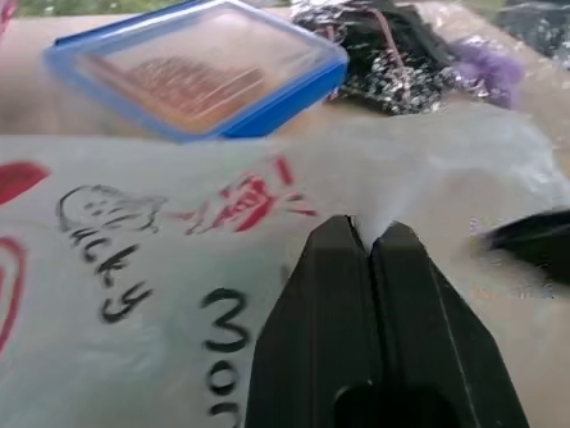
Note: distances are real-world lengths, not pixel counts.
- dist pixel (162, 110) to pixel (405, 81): 26 centimetres
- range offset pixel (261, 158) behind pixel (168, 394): 5 centimetres
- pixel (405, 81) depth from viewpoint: 46 centimetres
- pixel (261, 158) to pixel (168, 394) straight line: 7 centimetres
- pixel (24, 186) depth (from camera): 15 centimetres
